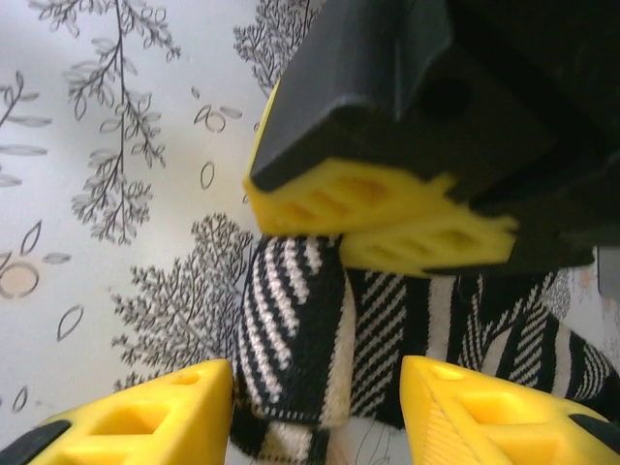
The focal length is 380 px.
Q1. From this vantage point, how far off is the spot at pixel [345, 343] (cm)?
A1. Close to 9.5 cm.

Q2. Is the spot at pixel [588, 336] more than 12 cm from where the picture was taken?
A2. Yep.

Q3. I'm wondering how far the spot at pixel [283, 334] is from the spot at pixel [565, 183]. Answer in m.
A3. That's roughly 0.067 m.

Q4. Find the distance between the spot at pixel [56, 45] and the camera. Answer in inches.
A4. Close to 3.6 in.

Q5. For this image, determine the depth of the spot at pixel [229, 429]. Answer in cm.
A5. Its depth is about 9.0 cm.

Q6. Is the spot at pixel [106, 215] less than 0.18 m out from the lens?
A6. Yep.

